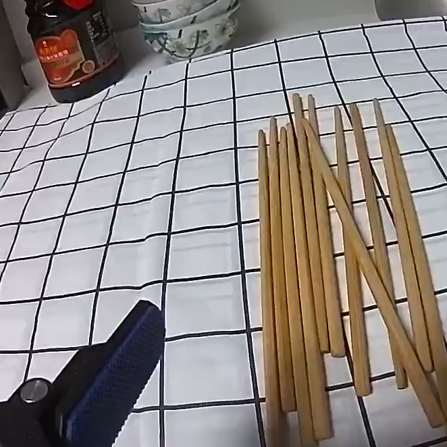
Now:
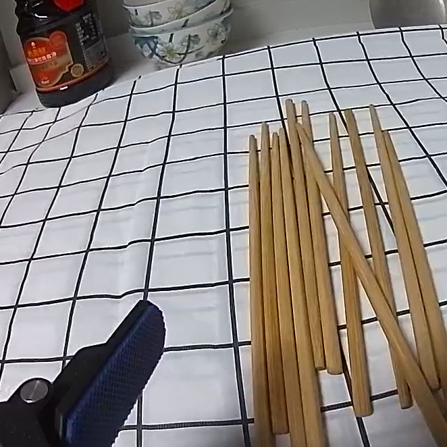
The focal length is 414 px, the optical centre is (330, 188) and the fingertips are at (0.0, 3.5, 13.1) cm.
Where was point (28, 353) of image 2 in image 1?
[54, 343]
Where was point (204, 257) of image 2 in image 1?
[218, 249]
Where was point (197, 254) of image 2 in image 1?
[212, 246]
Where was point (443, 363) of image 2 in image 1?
[437, 348]
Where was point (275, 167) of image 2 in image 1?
[283, 161]
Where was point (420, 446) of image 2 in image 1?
[414, 423]
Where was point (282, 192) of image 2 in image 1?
[290, 186]
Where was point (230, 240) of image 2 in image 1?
[242, 232]
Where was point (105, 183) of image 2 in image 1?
[121, 178]
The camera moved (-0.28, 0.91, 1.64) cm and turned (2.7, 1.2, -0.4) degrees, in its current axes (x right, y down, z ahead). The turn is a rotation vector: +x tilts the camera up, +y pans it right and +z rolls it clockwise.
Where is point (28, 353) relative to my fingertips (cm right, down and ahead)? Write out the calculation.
Match in image 1: (54, 343)
Lens distortion: too large to triangulate
Estimated depth ~ 16.7 cm
Right of the camera ~ -16.4 cm
Down from the camera ~ 8.9 cm
From the fingertips = (right, down, depth) - fingertips = (-16.4, 8.9, 16.7) - (0.0, 3.5, 13.1) = (-16.4, 5.4, 3.6) cm
Between the fingers? no
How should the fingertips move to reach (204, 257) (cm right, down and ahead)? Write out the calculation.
Match in image 1: (218, 249)
Lens distortion: too large to triangulate
Estimated depth ~ 22.4 cm
Right of the camera ~ -7.1 cm
Down from the camera ~ 3.9 cm
From the fingertips = (right, down, depth) - fingertips = (-7.1, 3.9, 22.4) - (0.0, 3.5, 13.1) = (-7.1, 0.4, 9.3) cm
Between the fingers? no
